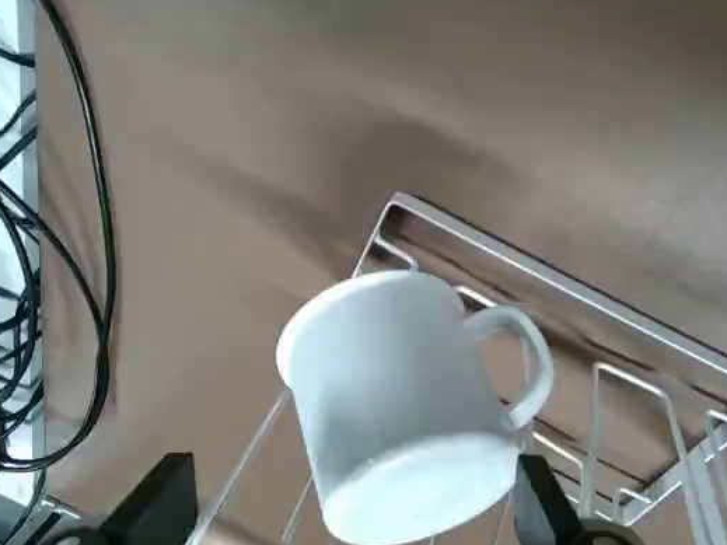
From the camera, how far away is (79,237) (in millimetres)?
373

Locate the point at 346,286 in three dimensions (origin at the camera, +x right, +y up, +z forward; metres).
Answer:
(-0.006, -0.005, 0.195)

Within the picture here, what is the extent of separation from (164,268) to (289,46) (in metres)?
0.171

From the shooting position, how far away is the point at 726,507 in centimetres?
31.5

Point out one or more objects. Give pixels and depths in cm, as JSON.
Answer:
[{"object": "white cup", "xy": [406, 412], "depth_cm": 15.7}]

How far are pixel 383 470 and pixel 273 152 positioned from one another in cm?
19.7

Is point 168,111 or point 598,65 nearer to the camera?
point 598,65

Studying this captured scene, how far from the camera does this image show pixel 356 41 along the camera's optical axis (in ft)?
0.842

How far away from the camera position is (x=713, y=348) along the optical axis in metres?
0.274

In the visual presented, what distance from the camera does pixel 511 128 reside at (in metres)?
0.254

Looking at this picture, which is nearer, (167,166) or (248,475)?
(167,166)

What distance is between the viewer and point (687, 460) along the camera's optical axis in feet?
1.001

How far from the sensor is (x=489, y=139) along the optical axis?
25.9cm

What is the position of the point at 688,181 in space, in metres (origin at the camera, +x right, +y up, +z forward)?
(0.148, 0.041, 0.240)

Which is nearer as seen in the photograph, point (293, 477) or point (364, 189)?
point (364, 189)

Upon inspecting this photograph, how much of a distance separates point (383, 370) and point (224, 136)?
0.618 ft

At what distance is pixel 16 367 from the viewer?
1.471ft

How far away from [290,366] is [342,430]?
0.043 m
